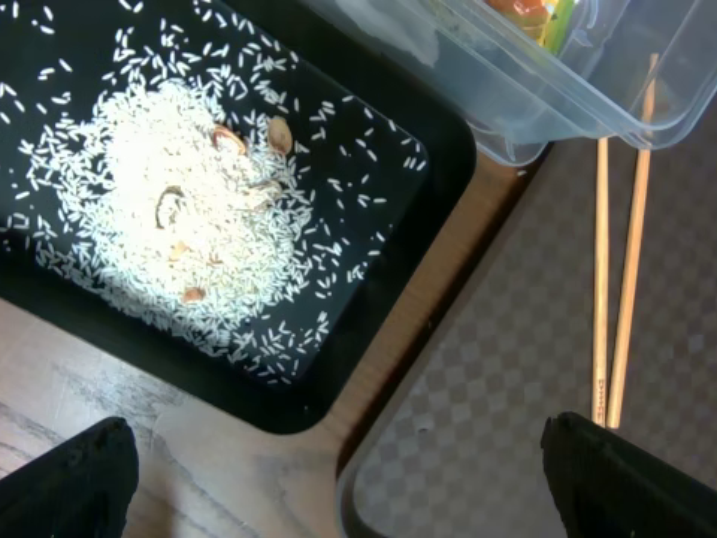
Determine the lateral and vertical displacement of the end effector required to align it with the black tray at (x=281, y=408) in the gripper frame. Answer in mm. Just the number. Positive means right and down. [-30, 114]
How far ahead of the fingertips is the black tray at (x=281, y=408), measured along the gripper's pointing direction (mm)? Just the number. 135
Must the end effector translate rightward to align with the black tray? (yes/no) no
